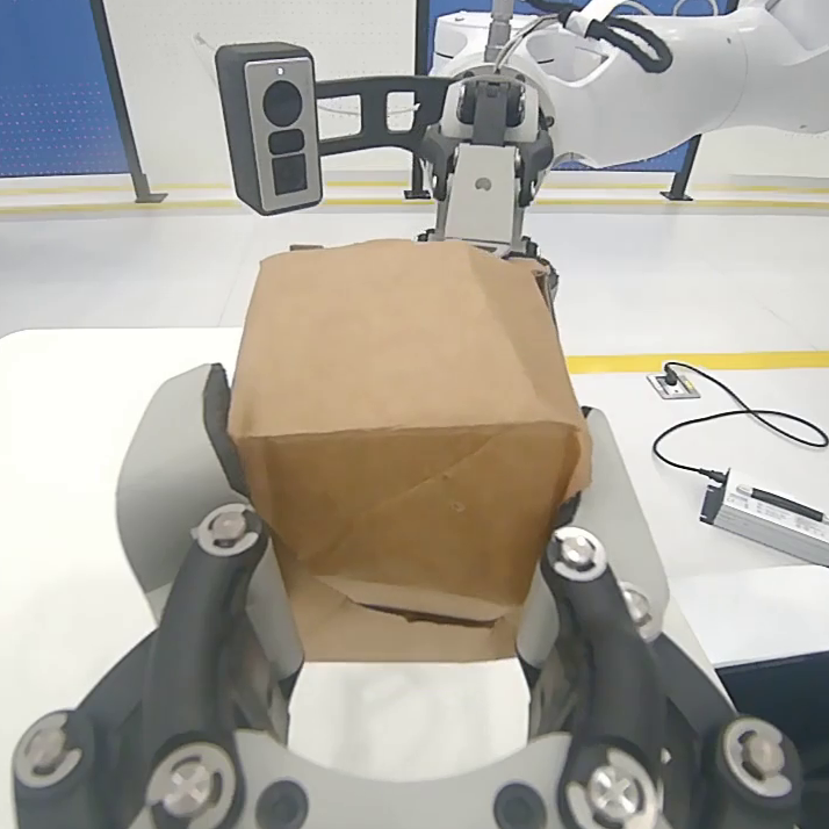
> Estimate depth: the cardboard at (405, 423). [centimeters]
9.8 cm.
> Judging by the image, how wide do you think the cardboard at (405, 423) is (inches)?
2.5 in.
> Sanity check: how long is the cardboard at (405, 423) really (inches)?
3.7 in.
